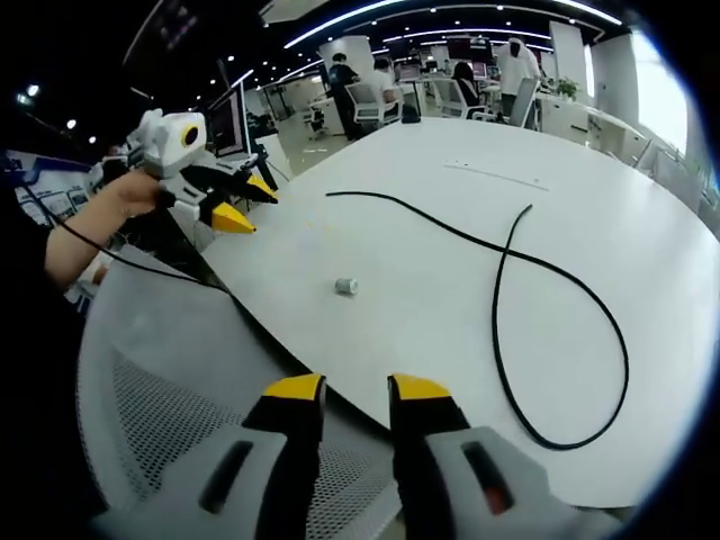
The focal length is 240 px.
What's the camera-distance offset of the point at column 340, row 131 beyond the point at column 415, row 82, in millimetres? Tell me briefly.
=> 1296mm behind.
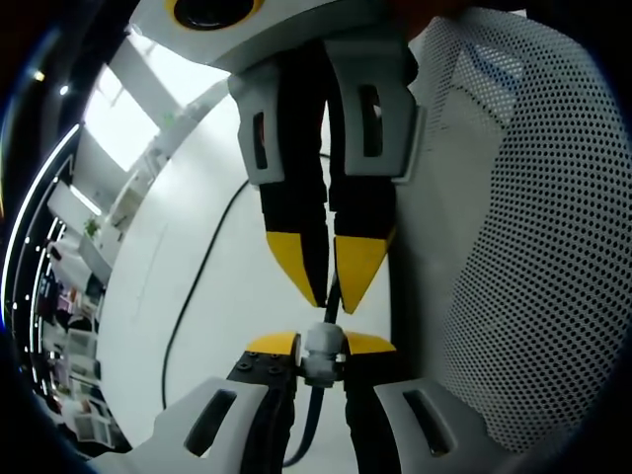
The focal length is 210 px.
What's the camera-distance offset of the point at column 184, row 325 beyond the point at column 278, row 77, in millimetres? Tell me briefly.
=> 211mm behind.
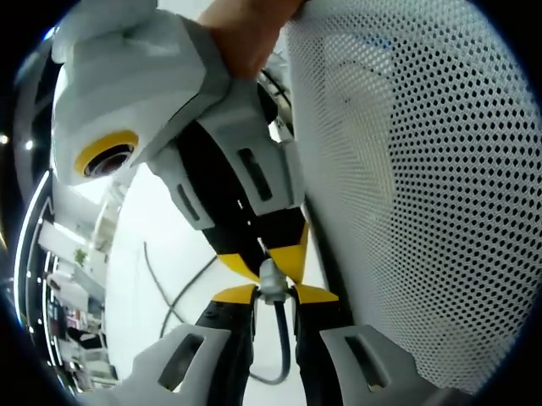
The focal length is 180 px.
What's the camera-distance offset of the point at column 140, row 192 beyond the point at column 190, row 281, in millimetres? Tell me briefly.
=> 512mm behind.
